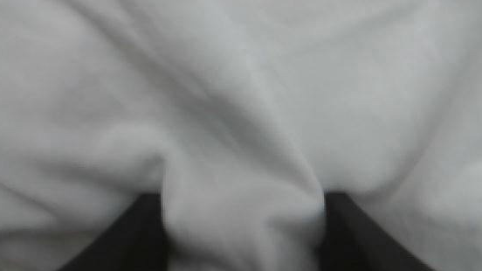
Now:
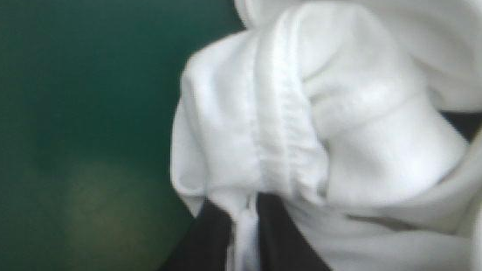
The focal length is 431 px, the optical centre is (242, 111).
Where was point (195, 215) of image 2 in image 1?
on the gripper
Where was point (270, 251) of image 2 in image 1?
on the gripper
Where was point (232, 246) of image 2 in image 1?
moved
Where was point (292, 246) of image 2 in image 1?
on the gripper
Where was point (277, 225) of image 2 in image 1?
on the gripper
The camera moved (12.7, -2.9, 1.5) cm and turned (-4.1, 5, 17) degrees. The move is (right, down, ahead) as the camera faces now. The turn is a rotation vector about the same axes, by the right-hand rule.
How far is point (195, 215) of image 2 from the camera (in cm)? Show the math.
In image 1: it moves with the camera, so can't triangulate
Depth by eye ≈ 10.9 cm
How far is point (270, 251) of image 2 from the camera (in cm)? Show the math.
In image 1: it moves with the camera, so can't triangulate
Depth by eye ≈ 8.6 cm
